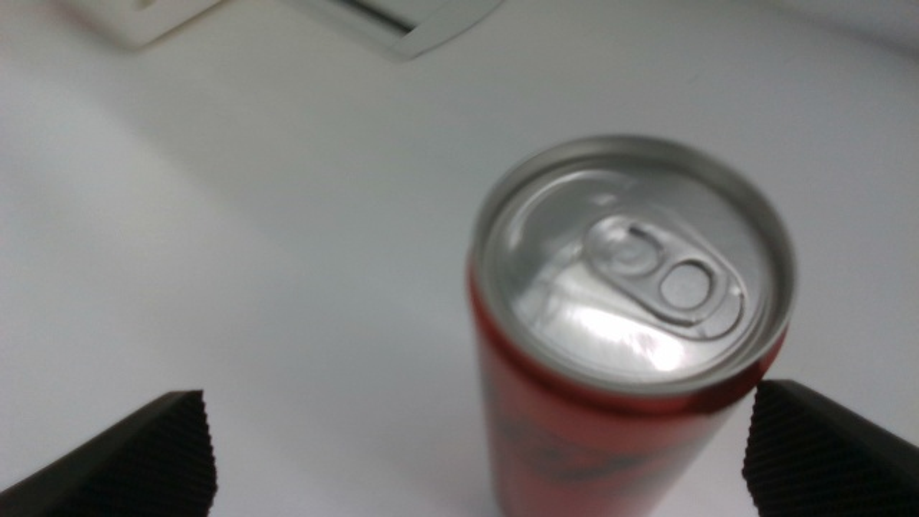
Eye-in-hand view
Prompt: For alignment with the can, what lateral step should the arm take?
Response: 0.034 m right

